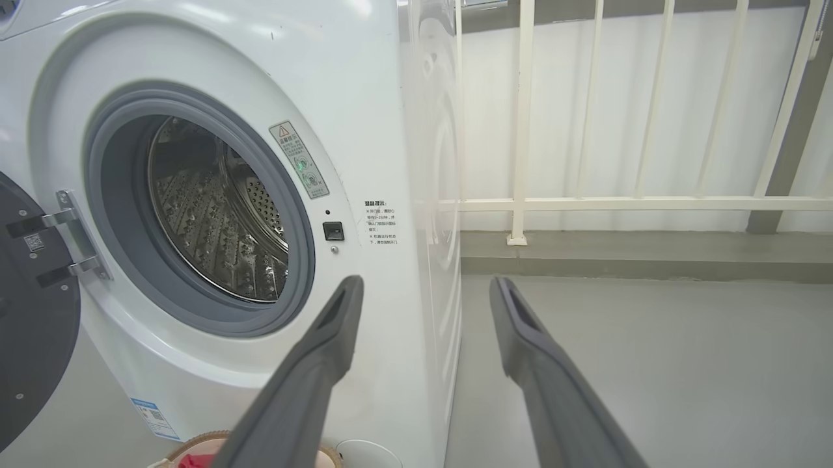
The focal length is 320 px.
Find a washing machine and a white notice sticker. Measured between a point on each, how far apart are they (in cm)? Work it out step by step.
Washing machine: at (230, 132), depth ≈ 31.9 cm
White notice sticker: at (380, 213), depth ≈ 30.7 cm
Gap across the image ≈ 17.6 cm
Depth gap = 31.9 - 30.7 = 1.2 cm
Straight-line distance = sqrt(gap across the image^2 + depth gap^2) = sqrt(17.6^2 + 1.2^2) = 17.6 cm
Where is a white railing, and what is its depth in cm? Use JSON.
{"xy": [518, 203], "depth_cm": 115.7}
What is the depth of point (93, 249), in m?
0.439
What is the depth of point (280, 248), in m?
0.767
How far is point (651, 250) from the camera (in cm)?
107.3
